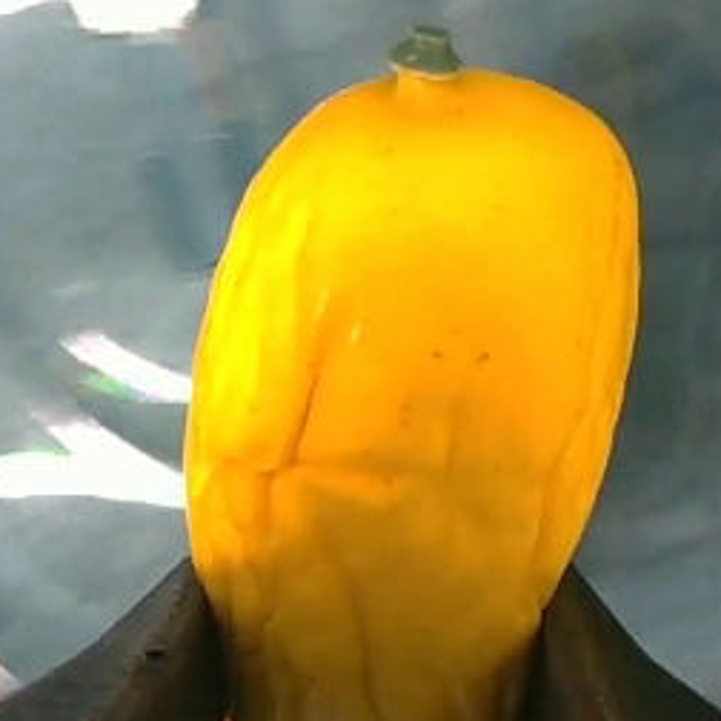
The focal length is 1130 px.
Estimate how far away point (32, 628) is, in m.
0.204
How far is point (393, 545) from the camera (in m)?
0.114
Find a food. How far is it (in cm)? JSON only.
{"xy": [413, 356], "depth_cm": 10.7}
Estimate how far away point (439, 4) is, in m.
0.150
